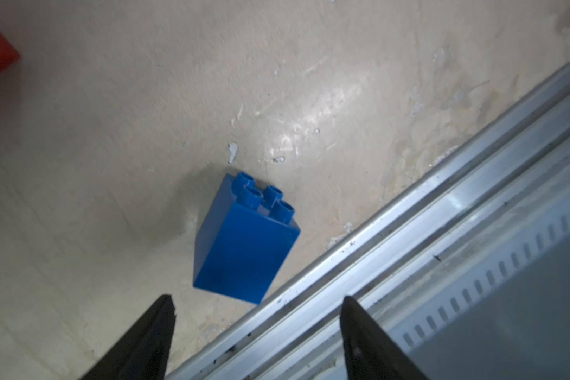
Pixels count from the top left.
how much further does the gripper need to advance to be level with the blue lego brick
0.01 metres
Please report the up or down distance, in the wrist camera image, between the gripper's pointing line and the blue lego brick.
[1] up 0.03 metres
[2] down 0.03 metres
[1] up 0.03 metres
